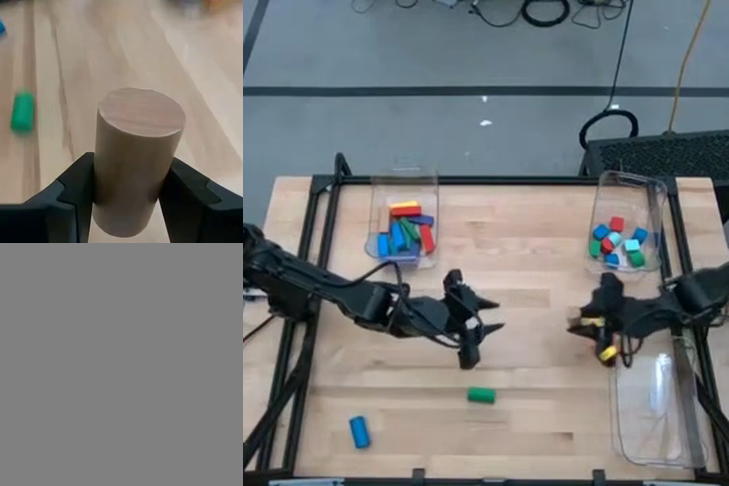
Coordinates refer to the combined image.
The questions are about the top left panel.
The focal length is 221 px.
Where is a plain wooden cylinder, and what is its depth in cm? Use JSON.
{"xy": [134, 159], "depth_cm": 7.1}
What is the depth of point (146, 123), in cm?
7.0
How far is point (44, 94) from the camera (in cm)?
36.3
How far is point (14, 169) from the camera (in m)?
0.297
